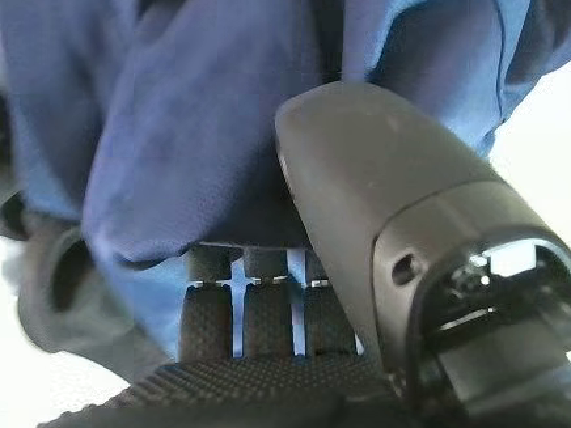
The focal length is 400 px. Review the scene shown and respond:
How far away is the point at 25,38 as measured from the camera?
168 millimetres

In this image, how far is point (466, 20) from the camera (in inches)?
4.82

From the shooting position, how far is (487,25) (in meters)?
0.12

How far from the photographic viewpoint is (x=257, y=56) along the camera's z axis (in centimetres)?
11.8

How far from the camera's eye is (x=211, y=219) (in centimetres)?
11.9

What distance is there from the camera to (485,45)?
0.409 feet

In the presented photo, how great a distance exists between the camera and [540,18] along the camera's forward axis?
15.1cm
